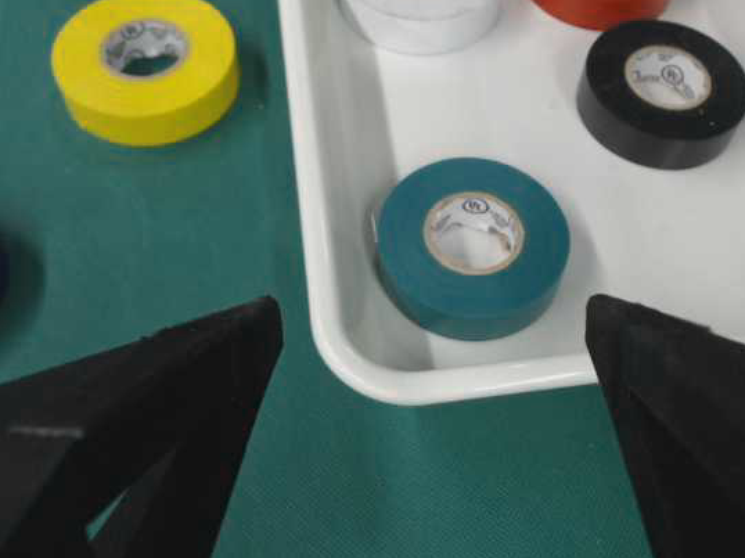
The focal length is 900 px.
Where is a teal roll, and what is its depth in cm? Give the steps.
Pixel: (464, 297)
Opposite edges: (378, 249), (568, 249)
Size in pixels = 568 - 378 = 190 px
Physical size ≈ 6.9 cm
Distance from the camera = focal length × physical size / size in pixels = 900 × 6.9 / 190 = 32.7 cm
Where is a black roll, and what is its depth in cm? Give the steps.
Pixel: (655, 136)
Opposite edges: (587, 57), (733, 130)
Size in pixels = √((733 - 587)² + (130 - 57)²) = 163 px
Physical size ≈ 6.8 cm
Distance from the camera = focal length × physical size / size in pixels = 900 × 6.8 / 163 = 37.5 cm
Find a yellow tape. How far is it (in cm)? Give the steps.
Pixel: (159, 108)
Opposite edges: (57, 82), (235, 52)
Size in pixels = √((235 - 57)² + (82 - 52)²) = 181 px
Physical size ≈ 7.2 cm
Distance from the camera = focal length × physical size / size in pixels = 900 × 7.2 / 181 = 35.8 cm
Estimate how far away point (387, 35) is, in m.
0.399
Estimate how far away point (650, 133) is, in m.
0.361
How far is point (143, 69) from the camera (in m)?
0.394
